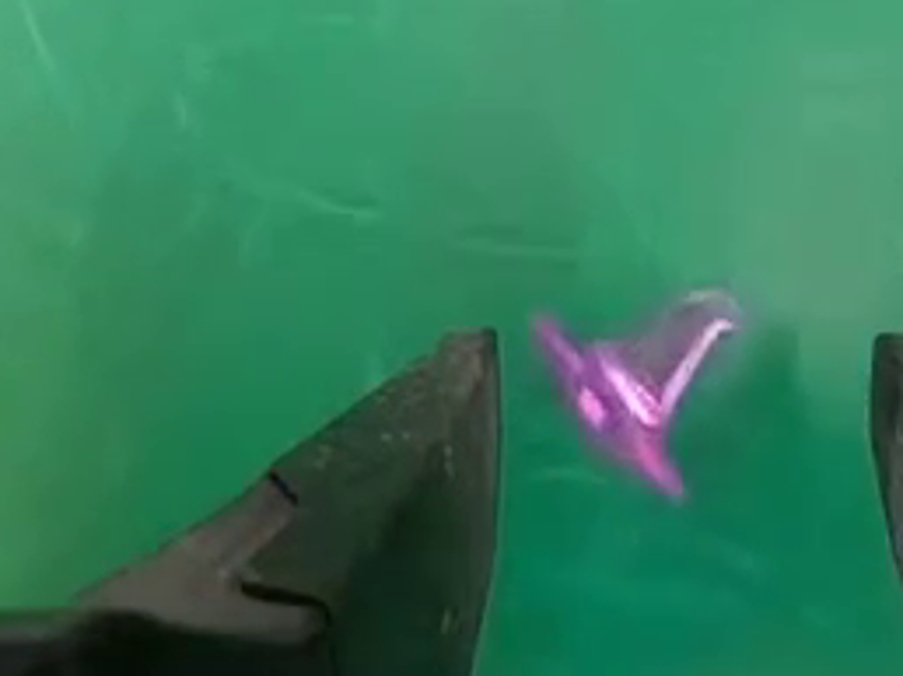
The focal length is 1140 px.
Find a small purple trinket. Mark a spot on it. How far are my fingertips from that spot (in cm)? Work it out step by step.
Where the fingertips would meet: at (692, 380), depth ~ 11.0 cm
Small purple trinket: at (621, 376), depth ~ 13.0 cm
Forward = object depth - fingertip depth = 13.0 - 11.0 = 2.0 cm
Right of the fingertips ~ -0.6 cm
Down from the fingertips ~ 0.3 cm
Straight-line distance = sqrt(forward**2 + right**2 + down**2) = sqrt(2.0**2 + (-0.6)**2 + 0.3**2) = 2.1 cm
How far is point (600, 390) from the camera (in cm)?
13.0
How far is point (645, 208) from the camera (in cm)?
13.3
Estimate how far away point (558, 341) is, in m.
0.130
